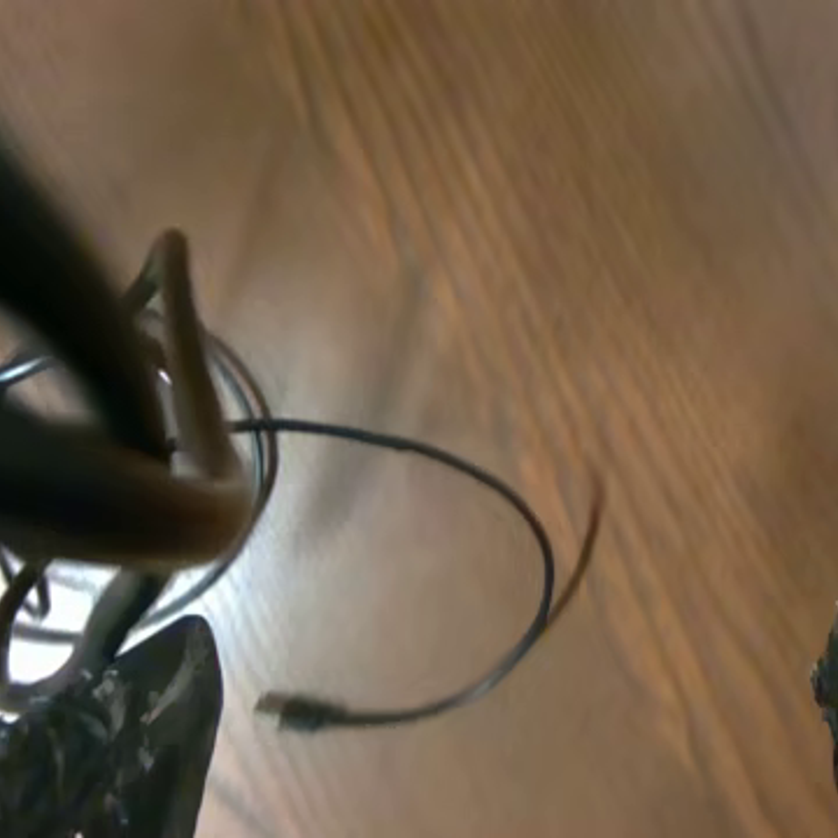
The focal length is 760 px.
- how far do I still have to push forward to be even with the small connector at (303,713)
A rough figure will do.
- Approx. 19 cm.
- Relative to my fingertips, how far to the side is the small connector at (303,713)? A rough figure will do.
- 10 cm to the left to line up with the small connector at (303,713).
